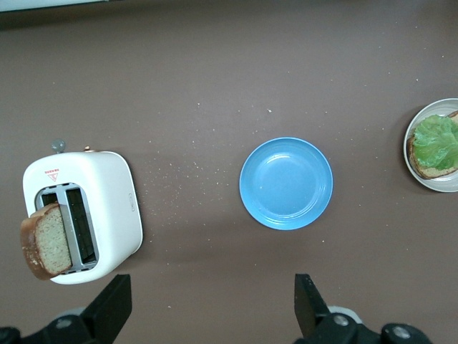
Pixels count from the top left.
**Question:** If the toaster gets towed away from the middle of the image, which side goes first, left or right?
**Answer:** Left.

**Question:** If the image were mirrored left to right before planning, on which side, left or right, would the toaster appear?
**Answer:** Right.

